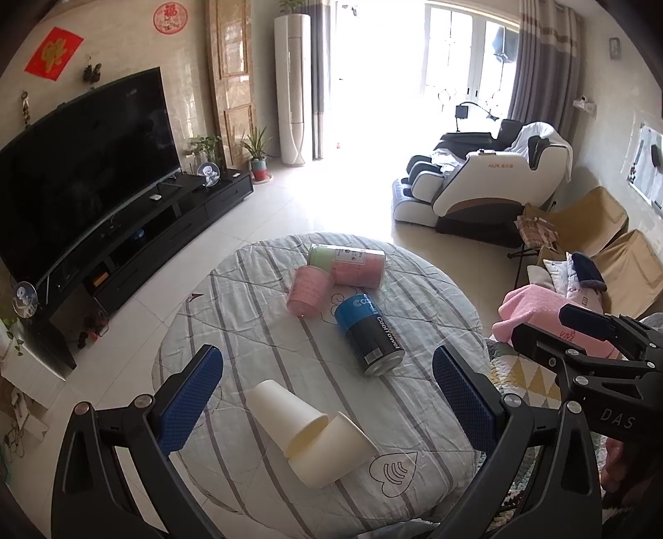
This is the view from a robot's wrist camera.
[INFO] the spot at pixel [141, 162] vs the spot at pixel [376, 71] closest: the spot at pixel [141, 162]
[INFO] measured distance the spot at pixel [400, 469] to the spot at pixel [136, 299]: 1.67 meters
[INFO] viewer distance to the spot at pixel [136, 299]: 1.29 meters
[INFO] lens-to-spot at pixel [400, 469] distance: 0.24 meters
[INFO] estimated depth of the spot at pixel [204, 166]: 1.67 meters
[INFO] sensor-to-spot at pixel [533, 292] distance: 0.65 meters
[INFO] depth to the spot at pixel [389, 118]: 2.63 meters
